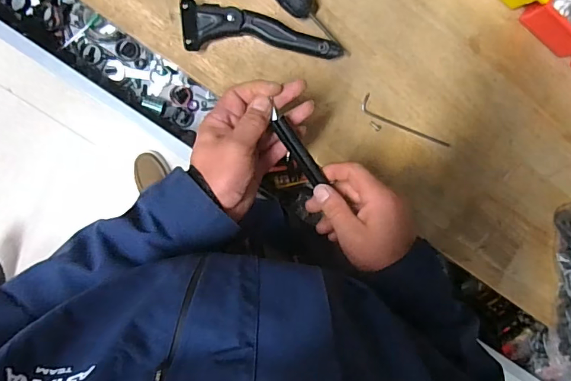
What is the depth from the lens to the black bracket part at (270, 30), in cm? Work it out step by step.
Opposite edges: (182, 38), (343, 48)
Actual span parallel to the image plane: about 20.3 cm
Span in the image = sqrt((343 - 182)^2 + (48 - 38)^2) = 161 px
Focal length: about 440 px
Distance from the camera = focal length * actual span / span in the image = 440 * 20.3 / 161 = 55.5 cm
